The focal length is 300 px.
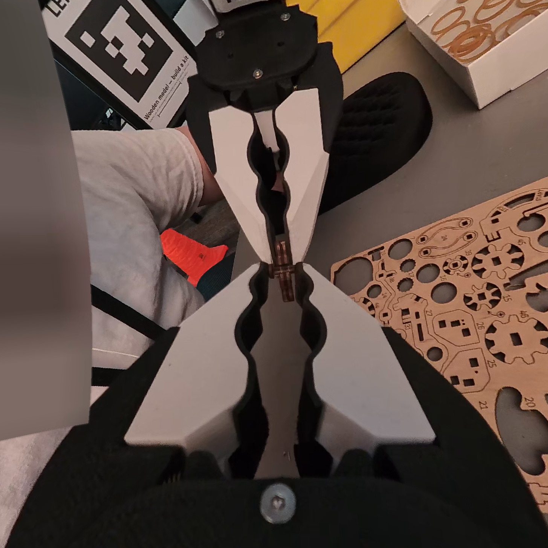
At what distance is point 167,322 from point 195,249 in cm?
161.5

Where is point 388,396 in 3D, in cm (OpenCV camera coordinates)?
(2.7, 2.9, 7.0)

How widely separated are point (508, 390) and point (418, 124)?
0.635 feet

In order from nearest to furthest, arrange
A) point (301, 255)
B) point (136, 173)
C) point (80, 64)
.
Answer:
point (301, 255) → point (136, 173) → point (80, 64)

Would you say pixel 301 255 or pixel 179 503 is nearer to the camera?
pixel 179 503

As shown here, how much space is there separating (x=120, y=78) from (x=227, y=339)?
2.626 ft

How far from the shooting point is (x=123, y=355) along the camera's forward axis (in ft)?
0.929

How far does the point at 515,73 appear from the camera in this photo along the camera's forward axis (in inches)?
7.78

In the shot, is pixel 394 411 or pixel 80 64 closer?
pixel 394 411

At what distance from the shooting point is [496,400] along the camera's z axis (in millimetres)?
125

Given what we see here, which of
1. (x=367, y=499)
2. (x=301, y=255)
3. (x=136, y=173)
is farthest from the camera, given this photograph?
(x=136, y=173)

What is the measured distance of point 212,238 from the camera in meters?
2.271

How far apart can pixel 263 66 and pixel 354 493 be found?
20.5cm

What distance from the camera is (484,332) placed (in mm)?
140

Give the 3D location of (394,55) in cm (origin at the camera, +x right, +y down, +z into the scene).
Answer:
(12.7, -22.7, 33.1)

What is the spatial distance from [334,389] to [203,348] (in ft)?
0.125

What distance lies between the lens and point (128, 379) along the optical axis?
7.7 cm

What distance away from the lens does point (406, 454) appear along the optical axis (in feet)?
0.191

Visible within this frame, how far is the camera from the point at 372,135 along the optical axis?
0.255m

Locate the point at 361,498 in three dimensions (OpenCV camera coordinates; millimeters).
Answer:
(15, 38, 48)

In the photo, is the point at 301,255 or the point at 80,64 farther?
the point at 80,64

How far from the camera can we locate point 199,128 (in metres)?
0.182

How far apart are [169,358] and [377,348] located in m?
0.058
